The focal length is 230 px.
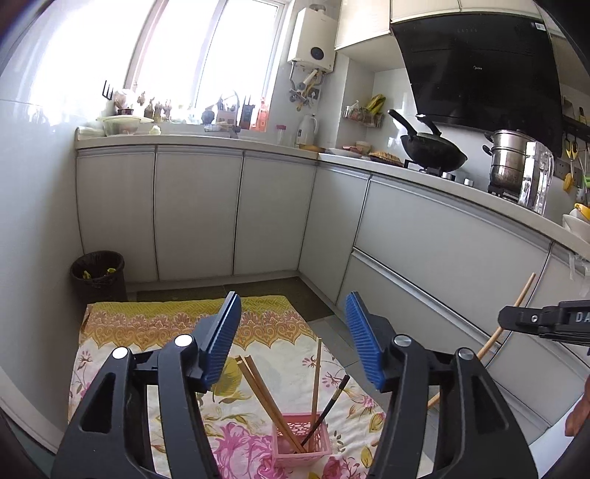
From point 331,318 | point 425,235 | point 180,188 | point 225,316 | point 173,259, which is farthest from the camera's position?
point 331,318

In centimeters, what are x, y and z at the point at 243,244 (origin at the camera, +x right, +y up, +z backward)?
(-26.4, -1.9, -115.5)

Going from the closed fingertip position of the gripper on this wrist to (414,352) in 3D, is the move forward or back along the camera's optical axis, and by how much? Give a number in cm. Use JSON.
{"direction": "back", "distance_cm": 6.0}

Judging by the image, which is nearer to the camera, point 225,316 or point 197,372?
point 197,372

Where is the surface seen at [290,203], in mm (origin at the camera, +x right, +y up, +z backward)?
(-25, 200, -1192)

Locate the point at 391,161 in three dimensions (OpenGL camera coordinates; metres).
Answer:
(0.535, 0.444, -1.131)

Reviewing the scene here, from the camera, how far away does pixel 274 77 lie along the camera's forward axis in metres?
1.341

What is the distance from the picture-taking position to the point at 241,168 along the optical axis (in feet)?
3.251

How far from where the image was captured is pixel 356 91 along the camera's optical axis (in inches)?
52.69

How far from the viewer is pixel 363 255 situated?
927mm

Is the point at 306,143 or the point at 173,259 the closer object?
the point at 173,259

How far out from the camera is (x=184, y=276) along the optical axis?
3.449 ft

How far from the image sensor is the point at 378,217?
0.846 m

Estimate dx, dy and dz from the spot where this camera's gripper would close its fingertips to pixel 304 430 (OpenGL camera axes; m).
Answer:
(0.015, -0.261, -0.133)

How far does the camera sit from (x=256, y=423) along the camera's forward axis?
12.14 inches

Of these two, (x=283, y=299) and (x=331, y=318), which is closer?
(x=283, y=299)

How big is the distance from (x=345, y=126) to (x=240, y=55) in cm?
98.0

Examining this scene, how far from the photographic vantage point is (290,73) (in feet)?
4.379

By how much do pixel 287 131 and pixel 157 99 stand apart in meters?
0.972

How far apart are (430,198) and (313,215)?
67.8cm

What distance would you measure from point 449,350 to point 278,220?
0.993 meters

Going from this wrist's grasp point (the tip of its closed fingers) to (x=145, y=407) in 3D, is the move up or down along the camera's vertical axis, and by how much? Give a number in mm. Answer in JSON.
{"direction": "down", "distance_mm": 30}

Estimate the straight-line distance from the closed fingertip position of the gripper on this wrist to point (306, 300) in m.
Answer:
1.149

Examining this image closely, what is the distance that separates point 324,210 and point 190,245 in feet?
2.247

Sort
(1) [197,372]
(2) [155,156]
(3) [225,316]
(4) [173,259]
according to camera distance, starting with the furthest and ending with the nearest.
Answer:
1. (4) [173,259]
2. (2) [155,156]
3. (3) [225,316]
4. (1) [197,372]

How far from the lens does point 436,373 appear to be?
63mm

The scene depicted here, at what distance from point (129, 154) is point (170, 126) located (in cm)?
61.1
